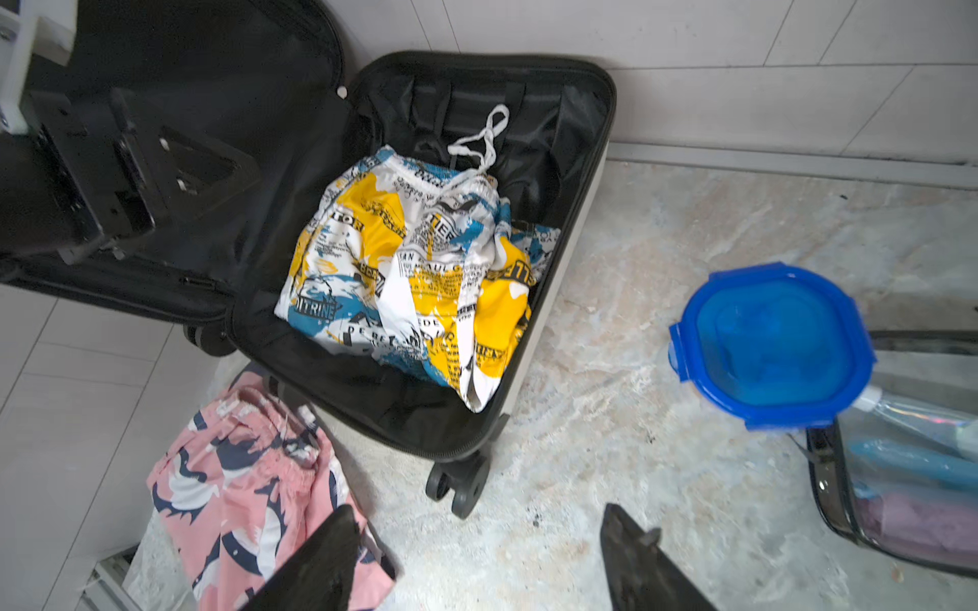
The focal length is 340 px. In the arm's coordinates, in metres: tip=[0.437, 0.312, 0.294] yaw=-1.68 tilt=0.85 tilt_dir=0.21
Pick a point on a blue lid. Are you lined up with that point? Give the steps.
Blue lid: pixel (772, 339)
Spot straight below the gripper: (561, 471)
Error right in the image ≈ 0.138 m
Error up in the image ≈ 0.074 m
Image right, in the arm's axes = (cos(yaw), sin(yaw)) = (cos(-1.68), sin(-1.68)) = (-0.109, -0.994)
Image up, in the arm's axes = (-sin(yaw), cos(yaw)) = (0.994, -0.109)
Move = error right × image right + error up × image up = 0.138 × (-0.109, -0.994) + 0.074 × (0.994, -0.109) = (0.059, -0.145) m
Goal = tip + move = (0.437, 0.312) + (0.059, -0.145) = (0.496, 0.167) m
Distance to move = √(0.059² + (-0.145)²) = 0.157 m
Lined up (within 0.02 m)? 0.157 ≥ 0.02, so no
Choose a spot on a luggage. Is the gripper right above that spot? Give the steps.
Luggage: pixel (577, 222)
Spot straight below the gripper: (561, 471)
Error right in the image ≈ 0.040 m
Error up in the image ≈ 0.197 m
Image right, in the arm's axes = (cos(yaw), sin(yaw)) = (cos(-1.68), sin(-1.68)) = (-0.109, -0.994)
Image up, in the arm's axes = (-sin(yaw), cos(yaw)) = (0.994, -0.109)
Move = error right × image right + error up × image up = 0.040 × (-0.109, -0.994) + 0.197 × (0.994, -0.109) = (0.191, -0.061) m
Goal = tip + move = (0.437, 0.312) + (0.191, -0.061) = (0.628, 0.251) m
Distance to move = √(0.191² + (-0.061)²) = 0.201 m
Lined up (within 0.02 m)? 0.201 ≥ 0.02, so no
